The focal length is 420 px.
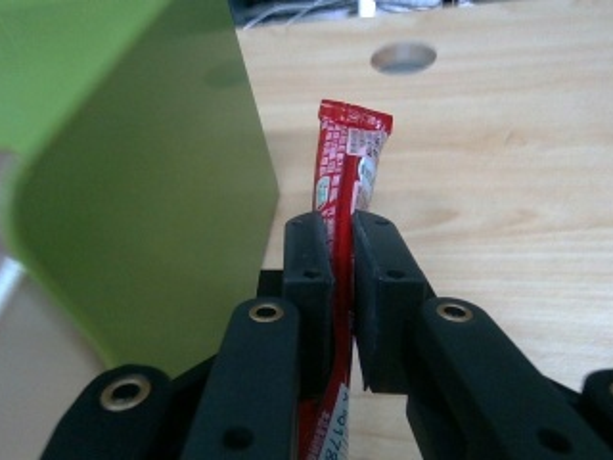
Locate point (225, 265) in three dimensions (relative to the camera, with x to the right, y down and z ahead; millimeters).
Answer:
(-32, 14, 164)

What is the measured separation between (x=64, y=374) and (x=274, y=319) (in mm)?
51

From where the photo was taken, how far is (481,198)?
0.720 feet

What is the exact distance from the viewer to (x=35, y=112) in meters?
0.086

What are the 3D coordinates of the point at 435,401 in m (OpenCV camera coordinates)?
(0.021, 0.028, 0.067)

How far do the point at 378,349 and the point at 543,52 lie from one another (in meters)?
0.307

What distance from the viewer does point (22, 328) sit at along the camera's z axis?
0.075 meters

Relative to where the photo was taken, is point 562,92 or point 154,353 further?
point 562,92

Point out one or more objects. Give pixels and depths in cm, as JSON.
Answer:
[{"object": "slim red foil snack stick", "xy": [347, 167], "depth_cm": 11.9}]

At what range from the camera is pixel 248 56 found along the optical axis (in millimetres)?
372

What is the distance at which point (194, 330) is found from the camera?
5.48 inches

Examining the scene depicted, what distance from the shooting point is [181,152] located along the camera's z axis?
0.130 m

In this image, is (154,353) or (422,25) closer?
(154,353)

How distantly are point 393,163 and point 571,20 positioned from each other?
0.679ft

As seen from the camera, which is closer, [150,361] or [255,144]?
[150,361]

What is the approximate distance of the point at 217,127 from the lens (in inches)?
6.23

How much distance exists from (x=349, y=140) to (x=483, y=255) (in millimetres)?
108

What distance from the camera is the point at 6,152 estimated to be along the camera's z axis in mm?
77
